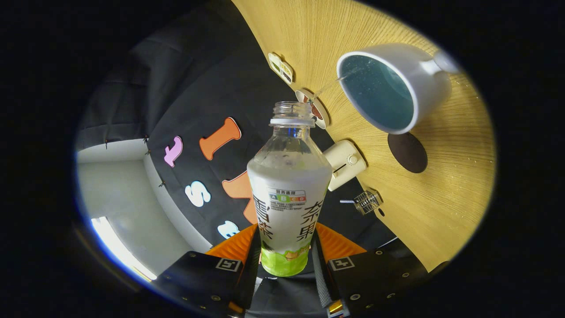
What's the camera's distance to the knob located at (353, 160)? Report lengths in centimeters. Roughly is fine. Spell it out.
Thirty-eight centimetres.
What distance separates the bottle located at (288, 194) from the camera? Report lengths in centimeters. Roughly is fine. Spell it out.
Eight centimetres.
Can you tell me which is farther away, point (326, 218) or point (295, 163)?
Point (326, 218).
